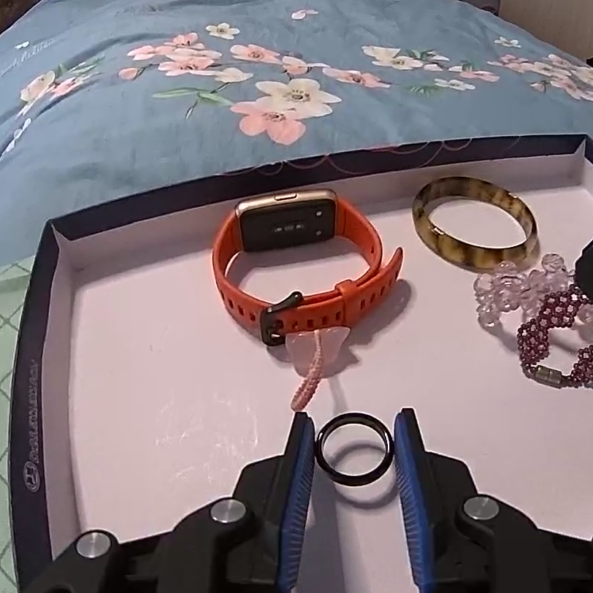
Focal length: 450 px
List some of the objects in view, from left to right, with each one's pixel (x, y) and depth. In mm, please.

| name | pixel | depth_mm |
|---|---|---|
| orange smartwatch | [289, 219] | 181 |
| tortoiseshell bangle | [449, 248] | 192 |
| clear pink beaded bracelet | [507, 288] | 171 |

